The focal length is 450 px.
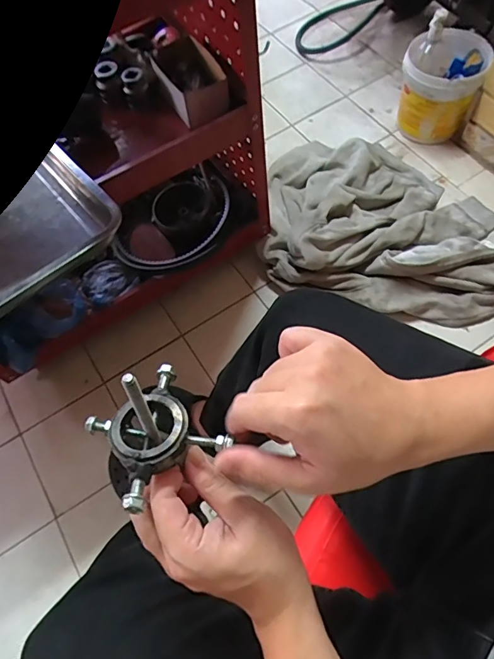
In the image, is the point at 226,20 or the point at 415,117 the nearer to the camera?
the point at 226,20

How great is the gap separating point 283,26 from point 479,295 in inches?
36.77

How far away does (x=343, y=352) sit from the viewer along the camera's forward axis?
10.81 inches

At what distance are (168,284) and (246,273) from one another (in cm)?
18.0

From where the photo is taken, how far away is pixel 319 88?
4.030 ft

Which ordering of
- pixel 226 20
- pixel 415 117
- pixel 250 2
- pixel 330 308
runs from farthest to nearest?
pixel 415 117 → pixel 226 20 → pixel 250 2 → pixel 330 308

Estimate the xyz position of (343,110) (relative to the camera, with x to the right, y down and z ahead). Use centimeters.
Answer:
(25.6, -58.4, 120.7)

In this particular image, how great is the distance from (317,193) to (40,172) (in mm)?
618

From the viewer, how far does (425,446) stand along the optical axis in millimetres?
263

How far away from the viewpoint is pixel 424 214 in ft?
3.347

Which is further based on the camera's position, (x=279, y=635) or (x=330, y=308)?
(x=330, y=308)

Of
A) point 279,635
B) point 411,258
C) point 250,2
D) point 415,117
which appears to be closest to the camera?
point 279,635

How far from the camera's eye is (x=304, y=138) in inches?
46.45

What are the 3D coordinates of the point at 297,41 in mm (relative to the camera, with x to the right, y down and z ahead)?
(142, -816, 1282)

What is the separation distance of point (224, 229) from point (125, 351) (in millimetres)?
355

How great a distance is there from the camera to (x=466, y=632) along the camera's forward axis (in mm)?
322

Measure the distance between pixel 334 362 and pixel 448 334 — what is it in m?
0.796

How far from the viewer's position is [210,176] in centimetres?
98.2

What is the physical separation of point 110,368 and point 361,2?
1.245m

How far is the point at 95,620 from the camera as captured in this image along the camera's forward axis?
1.153 ft

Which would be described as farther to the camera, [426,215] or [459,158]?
[459,158]

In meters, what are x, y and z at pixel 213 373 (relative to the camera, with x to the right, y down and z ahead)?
(-0.072, 0.094, 0.967)

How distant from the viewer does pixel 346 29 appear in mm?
1284
